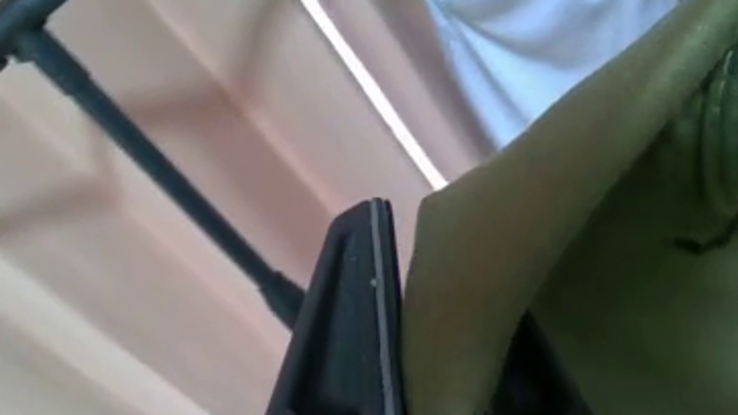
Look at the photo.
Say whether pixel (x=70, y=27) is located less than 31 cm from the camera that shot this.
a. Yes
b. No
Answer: b
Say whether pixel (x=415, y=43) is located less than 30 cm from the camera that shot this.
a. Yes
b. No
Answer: b
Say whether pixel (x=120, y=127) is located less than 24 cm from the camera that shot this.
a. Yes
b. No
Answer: b
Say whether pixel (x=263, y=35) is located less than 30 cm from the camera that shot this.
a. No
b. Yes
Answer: a
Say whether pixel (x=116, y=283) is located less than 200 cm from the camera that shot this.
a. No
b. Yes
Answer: b
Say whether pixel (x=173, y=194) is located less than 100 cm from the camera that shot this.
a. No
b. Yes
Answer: b
